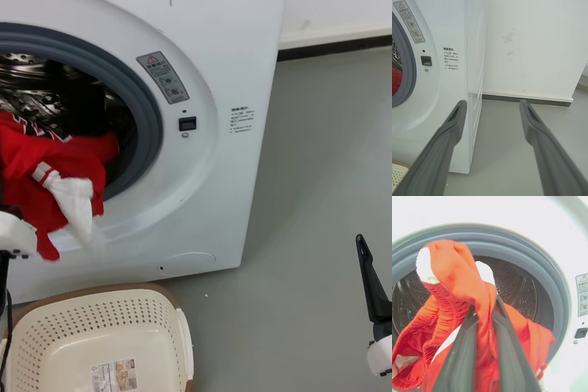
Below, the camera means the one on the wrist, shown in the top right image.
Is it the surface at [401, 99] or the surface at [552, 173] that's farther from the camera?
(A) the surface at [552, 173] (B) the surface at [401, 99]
B
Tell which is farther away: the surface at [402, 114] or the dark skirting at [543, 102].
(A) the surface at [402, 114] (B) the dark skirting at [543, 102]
B
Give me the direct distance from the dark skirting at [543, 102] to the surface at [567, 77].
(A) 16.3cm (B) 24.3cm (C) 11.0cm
B
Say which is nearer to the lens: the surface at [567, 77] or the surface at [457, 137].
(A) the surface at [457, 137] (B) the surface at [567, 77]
A
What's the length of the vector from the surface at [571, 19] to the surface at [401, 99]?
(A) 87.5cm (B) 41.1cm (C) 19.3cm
A
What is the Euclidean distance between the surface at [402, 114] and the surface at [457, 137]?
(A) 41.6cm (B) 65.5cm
A
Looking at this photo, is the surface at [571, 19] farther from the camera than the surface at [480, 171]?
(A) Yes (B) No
A
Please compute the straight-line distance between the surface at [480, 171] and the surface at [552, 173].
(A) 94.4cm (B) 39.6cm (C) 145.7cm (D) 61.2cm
D
